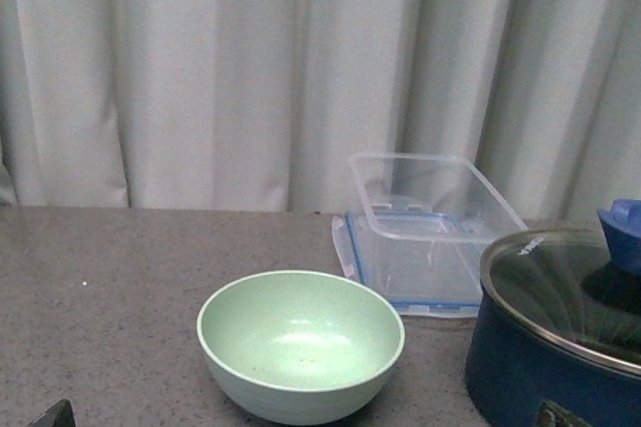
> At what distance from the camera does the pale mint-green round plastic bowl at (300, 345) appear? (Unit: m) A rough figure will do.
It's about 0.43 m away.
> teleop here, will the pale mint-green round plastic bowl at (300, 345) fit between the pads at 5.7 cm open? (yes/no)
no
